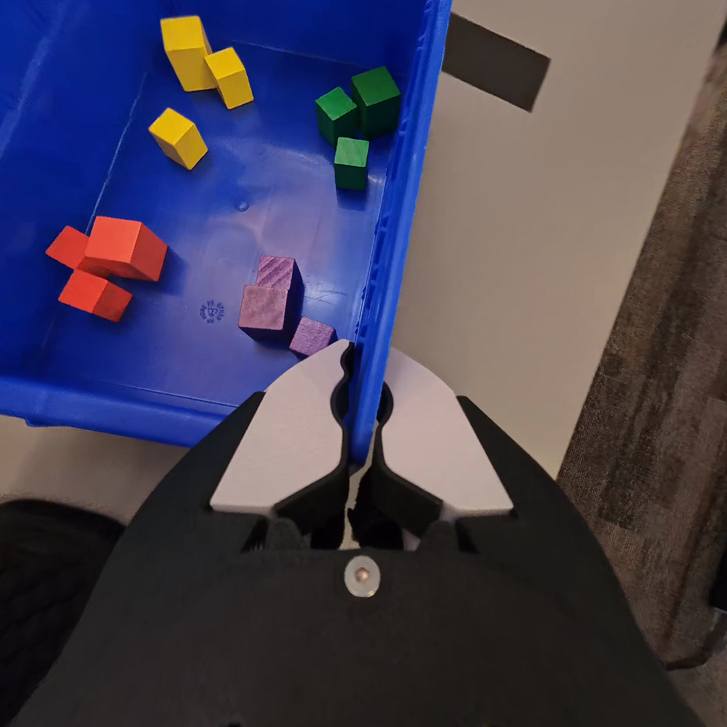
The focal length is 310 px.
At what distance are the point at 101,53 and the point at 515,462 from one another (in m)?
0.303

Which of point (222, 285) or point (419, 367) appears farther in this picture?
point (222, 285)

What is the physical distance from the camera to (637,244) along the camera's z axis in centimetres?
23.5

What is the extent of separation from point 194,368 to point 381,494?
16.1 centimetres

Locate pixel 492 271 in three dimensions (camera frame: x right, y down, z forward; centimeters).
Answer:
(9.7, -6.9, 22.8)

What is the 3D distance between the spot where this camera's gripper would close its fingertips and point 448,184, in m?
0.166

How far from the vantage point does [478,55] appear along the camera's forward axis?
23.6 centimetres

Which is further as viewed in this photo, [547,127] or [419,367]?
[547,127]

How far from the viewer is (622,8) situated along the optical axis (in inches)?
9.58

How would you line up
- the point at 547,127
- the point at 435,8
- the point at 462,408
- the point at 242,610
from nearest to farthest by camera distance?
the point at 242,610 → the point at 462,408 → the point at 435,8 → the point at 547,127

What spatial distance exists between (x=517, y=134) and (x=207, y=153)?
0.229 m

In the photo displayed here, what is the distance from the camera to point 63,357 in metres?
0.186

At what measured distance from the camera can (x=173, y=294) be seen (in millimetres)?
196

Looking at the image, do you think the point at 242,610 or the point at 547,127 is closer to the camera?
the point at 242,610

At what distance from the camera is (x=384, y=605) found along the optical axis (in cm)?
4.6

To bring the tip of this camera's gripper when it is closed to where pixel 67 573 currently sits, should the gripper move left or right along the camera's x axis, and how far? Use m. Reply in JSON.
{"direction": "left", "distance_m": 0.184}

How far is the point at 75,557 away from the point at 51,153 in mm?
240

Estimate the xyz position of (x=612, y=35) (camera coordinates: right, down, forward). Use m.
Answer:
(0.197, -0.260, 0.242)

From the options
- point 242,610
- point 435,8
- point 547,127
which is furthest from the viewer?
point 547,127

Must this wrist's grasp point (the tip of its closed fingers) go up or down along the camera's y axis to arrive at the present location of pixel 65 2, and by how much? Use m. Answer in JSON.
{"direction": "up", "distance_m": 0.180}

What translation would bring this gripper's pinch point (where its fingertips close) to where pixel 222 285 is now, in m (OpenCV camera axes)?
(-0.091, -0.042, 0.054)

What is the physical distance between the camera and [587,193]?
0.235 m

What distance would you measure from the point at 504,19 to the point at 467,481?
0.351 m

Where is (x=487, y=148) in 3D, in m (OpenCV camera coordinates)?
(0.095, -0.164, 0.233)

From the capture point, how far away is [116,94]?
0.640 ft

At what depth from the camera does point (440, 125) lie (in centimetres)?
23.2

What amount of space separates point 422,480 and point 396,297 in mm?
56
